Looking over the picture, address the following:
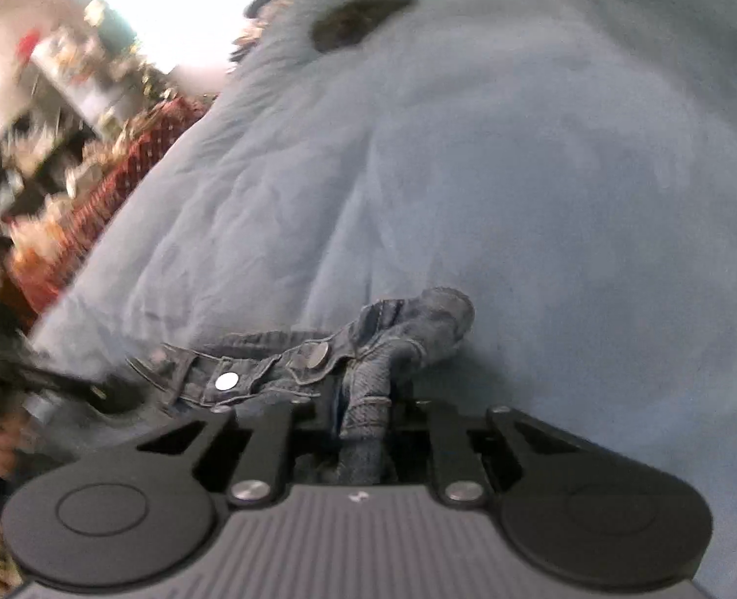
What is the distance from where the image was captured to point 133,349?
1.091 ft

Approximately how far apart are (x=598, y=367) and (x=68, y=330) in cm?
60.2

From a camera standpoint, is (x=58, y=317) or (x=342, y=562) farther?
(x=58, y=317)

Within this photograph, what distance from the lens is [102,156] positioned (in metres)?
1.09

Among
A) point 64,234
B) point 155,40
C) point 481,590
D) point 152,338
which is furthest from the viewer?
point 155,40

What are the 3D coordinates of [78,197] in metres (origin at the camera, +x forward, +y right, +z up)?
(1.040, -1.114, 0.396)

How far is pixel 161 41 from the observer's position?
1752mm

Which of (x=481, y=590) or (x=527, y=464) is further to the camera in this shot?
(x=527, y=464)

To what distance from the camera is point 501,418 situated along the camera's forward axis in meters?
0.08

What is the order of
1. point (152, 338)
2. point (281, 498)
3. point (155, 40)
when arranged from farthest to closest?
point (155, 40) > point (152, 338) > point (281, 498)

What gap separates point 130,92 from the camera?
204.5 centimetres

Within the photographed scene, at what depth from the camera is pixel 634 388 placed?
0.484 ft

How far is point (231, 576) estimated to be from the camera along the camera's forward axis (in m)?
0.04

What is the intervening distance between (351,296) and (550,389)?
16.0 centimetres

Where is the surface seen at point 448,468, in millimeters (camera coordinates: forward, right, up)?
(64, 15, -32)

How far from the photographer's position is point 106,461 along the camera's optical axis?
0.180 feet

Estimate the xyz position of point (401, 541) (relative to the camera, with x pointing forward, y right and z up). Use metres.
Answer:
(0.046, 0.005, -0.036)

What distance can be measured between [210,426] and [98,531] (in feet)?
0.13

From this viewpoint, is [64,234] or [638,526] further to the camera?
[64,234]

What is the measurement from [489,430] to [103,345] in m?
0.45

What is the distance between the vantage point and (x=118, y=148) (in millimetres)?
1133

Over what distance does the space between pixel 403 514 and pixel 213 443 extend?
0.142 feet

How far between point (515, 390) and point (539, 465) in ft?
0.43
